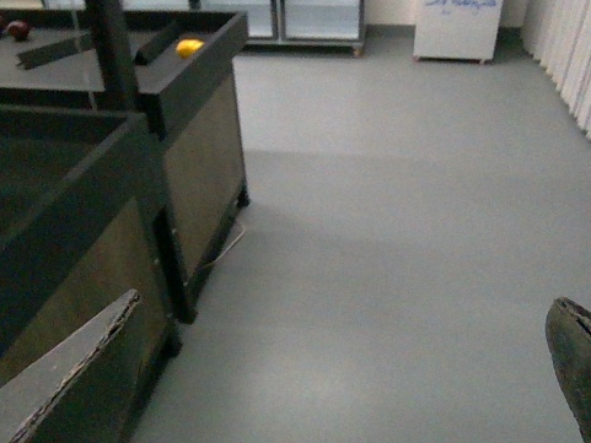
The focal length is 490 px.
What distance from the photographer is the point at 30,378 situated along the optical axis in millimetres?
75

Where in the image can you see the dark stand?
(195, 136)

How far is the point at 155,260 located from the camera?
100.8 cm

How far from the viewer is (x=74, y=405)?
0.248ft

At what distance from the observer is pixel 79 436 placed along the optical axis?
0.078m

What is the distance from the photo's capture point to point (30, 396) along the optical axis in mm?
71

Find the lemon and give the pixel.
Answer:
(191, 48)
